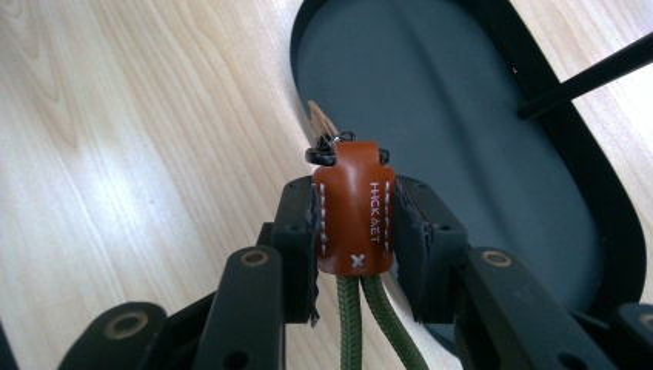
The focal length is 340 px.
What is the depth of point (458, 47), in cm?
25.0
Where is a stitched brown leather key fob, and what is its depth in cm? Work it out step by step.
Location: (354, 184)
Opposite edges: (319, 208), (391, 208)
Span in the image = 391 - 319 = 72 px
Physical span ~ 1.9 cm
Distance from the camera = focal length * physical span / span in the image = 340 * 1.9 / 72 = 9.0 cm
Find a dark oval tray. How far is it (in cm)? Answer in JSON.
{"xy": [421, 71], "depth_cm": 24.9}
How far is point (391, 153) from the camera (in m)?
0.244
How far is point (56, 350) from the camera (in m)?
0.238
